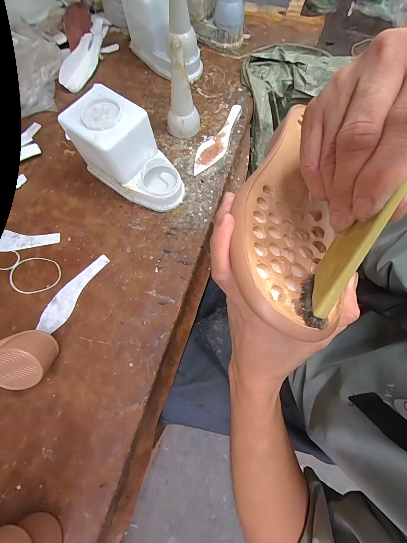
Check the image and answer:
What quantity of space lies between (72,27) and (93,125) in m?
0.504

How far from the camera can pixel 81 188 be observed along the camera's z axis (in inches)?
17.46

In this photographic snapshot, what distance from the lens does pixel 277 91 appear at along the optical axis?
535 mm

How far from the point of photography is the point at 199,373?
451mm

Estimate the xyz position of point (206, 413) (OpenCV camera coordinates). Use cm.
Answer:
(0.5, 27.5, 42.2)

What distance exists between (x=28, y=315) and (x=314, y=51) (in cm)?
83.1

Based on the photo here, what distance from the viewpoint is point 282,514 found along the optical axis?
19.8 cm

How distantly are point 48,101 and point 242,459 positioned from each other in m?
0.759

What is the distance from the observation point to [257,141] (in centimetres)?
55.0

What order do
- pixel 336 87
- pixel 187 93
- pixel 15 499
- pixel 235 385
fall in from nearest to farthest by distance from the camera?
pixel 336 87 → pixel 235 385 → pixel 15 499 → pixel 187 93

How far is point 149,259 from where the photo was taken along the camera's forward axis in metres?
0.398

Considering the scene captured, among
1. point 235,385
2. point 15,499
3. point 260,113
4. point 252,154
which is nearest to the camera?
point 235,385

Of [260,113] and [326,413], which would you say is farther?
[260,113]

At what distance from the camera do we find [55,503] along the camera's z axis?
0.298 m

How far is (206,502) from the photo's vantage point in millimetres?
842

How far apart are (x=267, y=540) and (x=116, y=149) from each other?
0.500 meters

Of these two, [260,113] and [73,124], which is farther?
[260,113]

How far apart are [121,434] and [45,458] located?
10.9cm

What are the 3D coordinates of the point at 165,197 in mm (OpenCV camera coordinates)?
(-69, -132, 393)

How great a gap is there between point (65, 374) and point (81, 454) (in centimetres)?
11.4

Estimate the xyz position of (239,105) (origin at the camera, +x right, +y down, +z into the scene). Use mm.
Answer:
(79, -371, 490)

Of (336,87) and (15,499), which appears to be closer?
(336,87)

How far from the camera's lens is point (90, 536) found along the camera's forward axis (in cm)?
28.8
